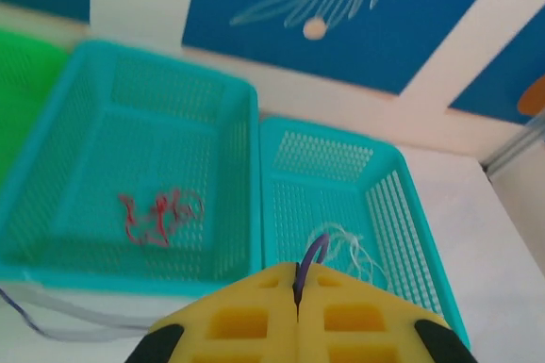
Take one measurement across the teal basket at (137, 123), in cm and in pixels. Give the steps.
Actual size ≈ 26.2 cm
Edges: (18, 159), (258, 177)
Apparent size = √((258 - 18)² + (177 - 159)²) = 241 px
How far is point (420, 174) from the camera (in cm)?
80.2
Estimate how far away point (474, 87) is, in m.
0.734
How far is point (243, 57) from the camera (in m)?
0.597
